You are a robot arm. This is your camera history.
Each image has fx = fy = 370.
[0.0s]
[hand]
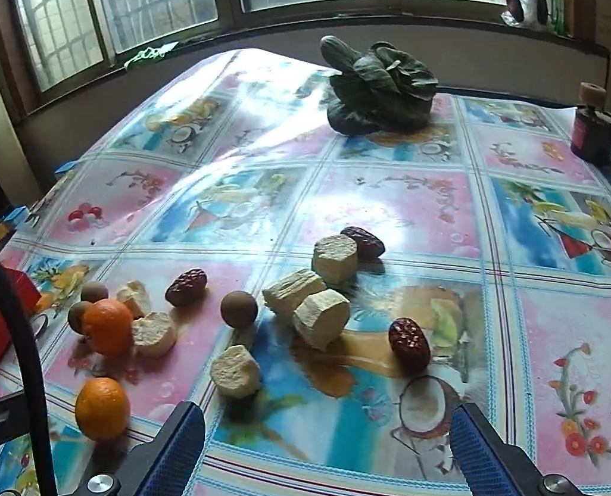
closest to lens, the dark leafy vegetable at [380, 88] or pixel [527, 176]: Pixel [527, 176].
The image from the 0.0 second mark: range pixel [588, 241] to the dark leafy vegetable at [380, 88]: 28.3 cm.
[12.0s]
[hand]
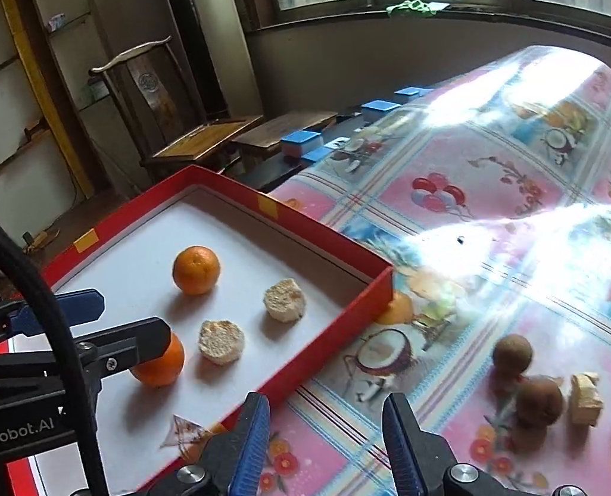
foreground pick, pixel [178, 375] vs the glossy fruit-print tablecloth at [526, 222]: Pixel [178, 375].
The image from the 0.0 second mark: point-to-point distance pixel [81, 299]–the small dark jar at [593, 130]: 52.7 cm.
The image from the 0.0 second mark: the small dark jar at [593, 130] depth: 31.0 cm.
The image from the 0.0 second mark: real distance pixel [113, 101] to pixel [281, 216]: 154.7 cm.
